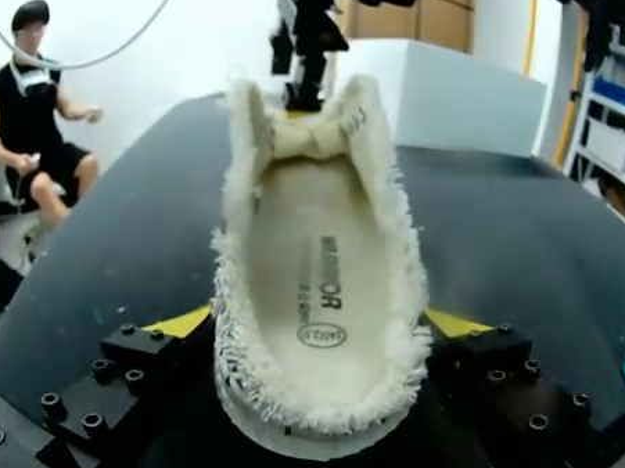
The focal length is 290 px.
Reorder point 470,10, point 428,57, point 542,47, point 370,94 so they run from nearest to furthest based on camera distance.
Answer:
point 370,94 → point 428,57 → point 470,10 → point 542,47

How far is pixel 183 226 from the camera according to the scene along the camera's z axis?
18.9 cm

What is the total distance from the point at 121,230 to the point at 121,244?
17mm

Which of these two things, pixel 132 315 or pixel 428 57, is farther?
pixel 428 57

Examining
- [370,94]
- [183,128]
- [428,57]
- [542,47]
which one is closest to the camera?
[370,94]

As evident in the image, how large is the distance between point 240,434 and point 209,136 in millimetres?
352

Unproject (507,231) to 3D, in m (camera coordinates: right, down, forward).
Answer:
(0.162, 0.001, 0.206)

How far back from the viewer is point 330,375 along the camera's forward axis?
9.0 cm

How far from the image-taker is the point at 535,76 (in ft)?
4.640

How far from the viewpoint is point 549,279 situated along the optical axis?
0.157m

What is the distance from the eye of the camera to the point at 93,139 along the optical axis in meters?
1.328

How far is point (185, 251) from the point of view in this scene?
0.552 ft

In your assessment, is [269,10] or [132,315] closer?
[132,315]

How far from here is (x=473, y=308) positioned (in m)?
0.142

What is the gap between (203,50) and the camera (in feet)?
3.906

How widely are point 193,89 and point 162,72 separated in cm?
20.1

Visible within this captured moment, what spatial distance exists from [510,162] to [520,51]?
66.84 inches

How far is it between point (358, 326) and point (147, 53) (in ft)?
5.417

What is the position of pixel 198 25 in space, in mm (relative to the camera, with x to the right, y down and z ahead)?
(-576, -1016, 1105)

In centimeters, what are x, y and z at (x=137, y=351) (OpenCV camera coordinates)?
(-4.8, 3.3, 6.6)

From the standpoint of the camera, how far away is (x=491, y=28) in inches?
47.15

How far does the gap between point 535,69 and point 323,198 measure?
90.33 inches
